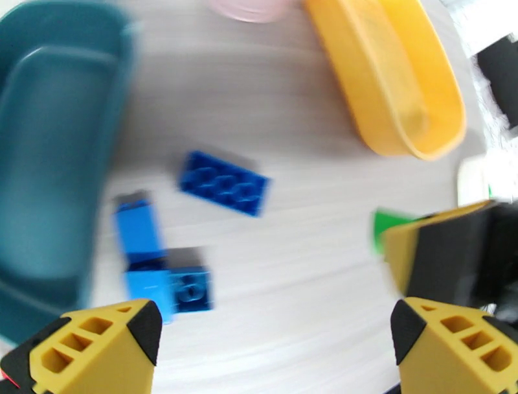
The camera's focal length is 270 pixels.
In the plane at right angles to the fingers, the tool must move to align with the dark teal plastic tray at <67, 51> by 171 mm to the left and 119 mm up.
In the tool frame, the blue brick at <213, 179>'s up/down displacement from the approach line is 4 mm up.
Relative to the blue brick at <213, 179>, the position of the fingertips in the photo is lower.
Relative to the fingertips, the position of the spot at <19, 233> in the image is higher.
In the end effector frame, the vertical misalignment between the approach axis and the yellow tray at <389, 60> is 99 mm up.
